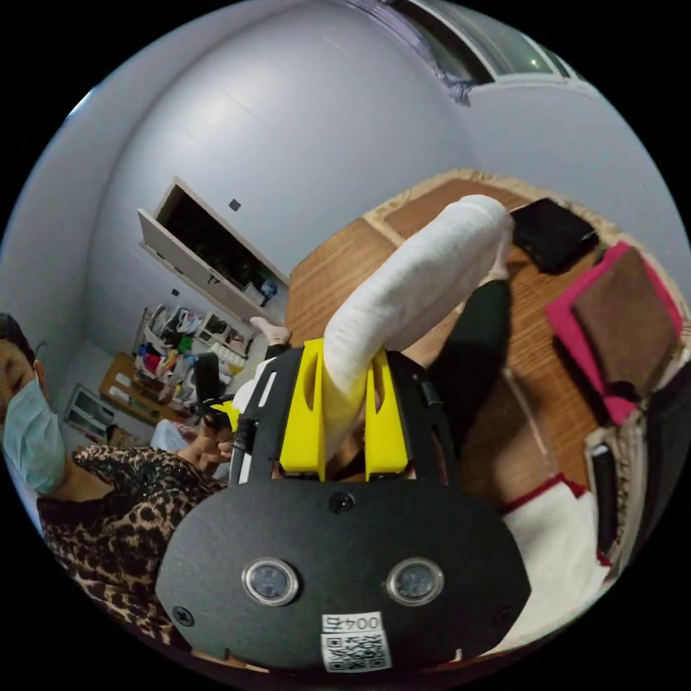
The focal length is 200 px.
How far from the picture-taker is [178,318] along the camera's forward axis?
2.836 m

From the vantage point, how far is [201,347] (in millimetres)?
3052

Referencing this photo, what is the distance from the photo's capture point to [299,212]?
214.0 centimetres

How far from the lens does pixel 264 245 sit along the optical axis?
2.524 m

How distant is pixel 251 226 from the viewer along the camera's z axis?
2277mm

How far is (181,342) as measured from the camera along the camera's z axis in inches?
111.07
